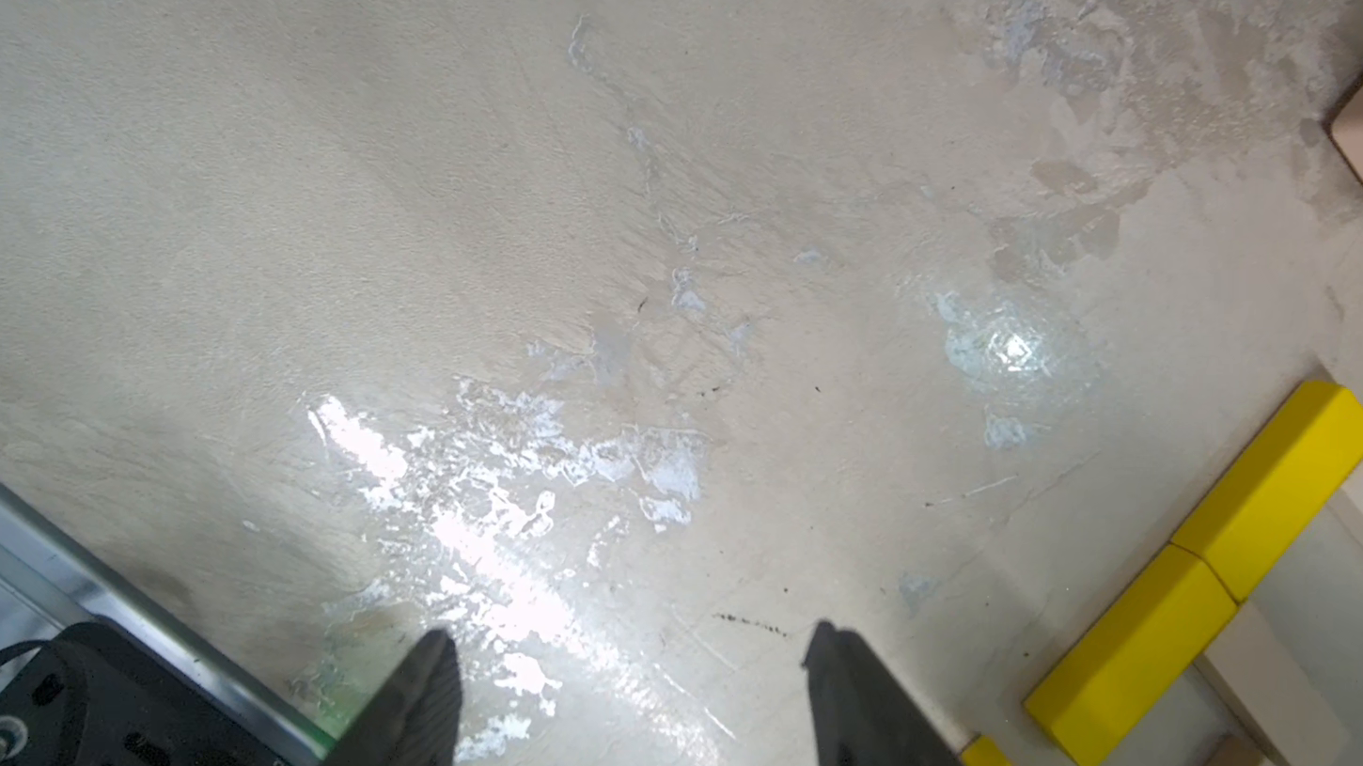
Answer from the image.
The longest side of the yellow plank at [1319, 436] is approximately 9.1 centimetres.
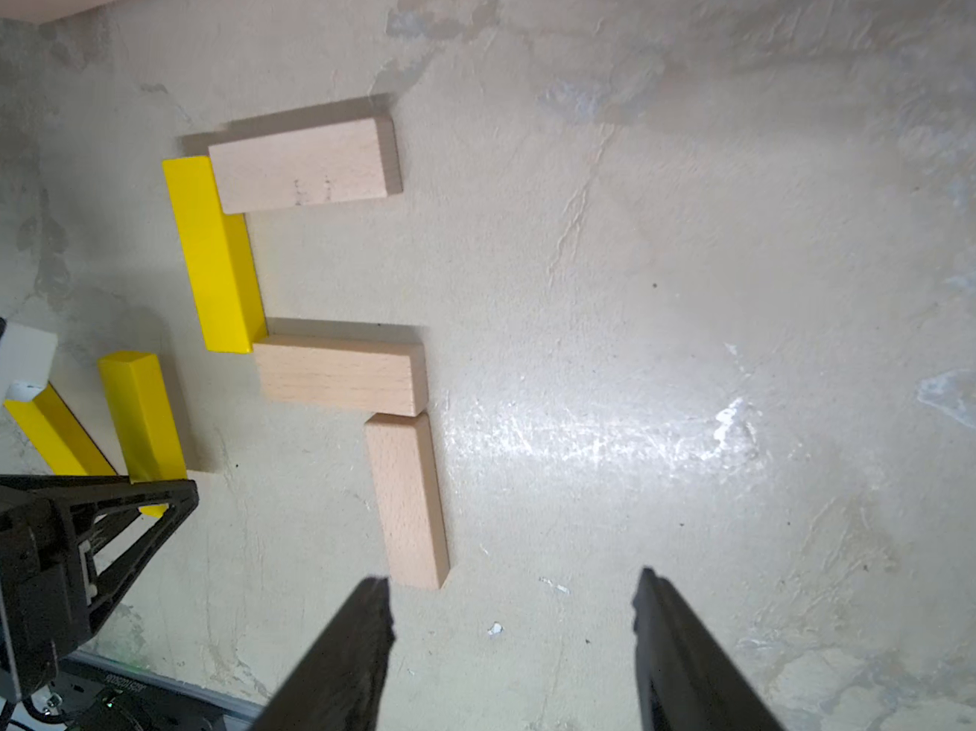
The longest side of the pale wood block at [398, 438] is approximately 9.2 centimetres.
